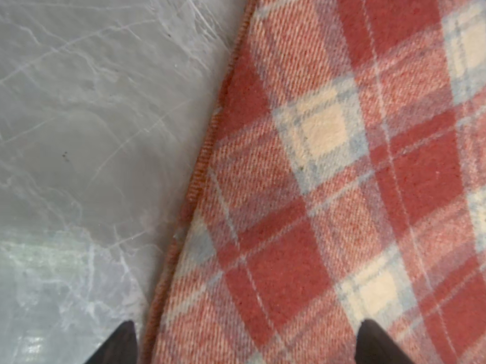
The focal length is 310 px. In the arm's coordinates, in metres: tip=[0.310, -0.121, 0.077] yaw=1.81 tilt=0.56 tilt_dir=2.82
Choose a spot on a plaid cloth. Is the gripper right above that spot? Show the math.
Plaid cloth: at (421, 186)
Where the gripper would land: (210, 280)
Offset right in the picture ≈ 0.121 m
Offset up in the picture ≈ 0.039 m
Picture right, in the arm's axes = (cos(yaw), sin(yaw)) = (cos(1.81), sin(1.81)) = (-0.237, 0.972)
Picture up, in the arm's axes = (-sin(yaw), cos(yaw)) = (-0.972, -0.237)
Move = offset right * picture right + offset up * picture up = 0.121 * (-0.237, 0.972) + 0.039 * (-0.972, -0.237) = (-0.067, 0.108) m
Goal = tip + move = (0.310, -0.121) + (-0.067, 0.108) = (0.243, -0.013) m
Length of the move = sqrt((-0.067)^2 + 0.108^2) = 0.127 m
Lined up (within 0.02 m)? 0.127 >= 0.02, so no
